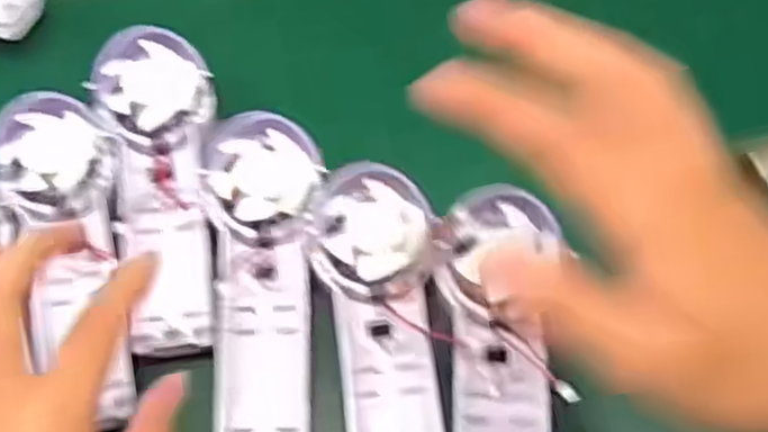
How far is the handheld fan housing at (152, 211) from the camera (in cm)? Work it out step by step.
Opposite edges: (139, 24), (196, 353)
Physical span: about 17.8 cm
Span in the image = sqrt((196 - 139)^2 + (353 - 24)^2) = 334 px
Focal length: about 840 px
Distance = focal length * physical span / span in the image = 840 * 17.8 / 334 = 44.8 cm
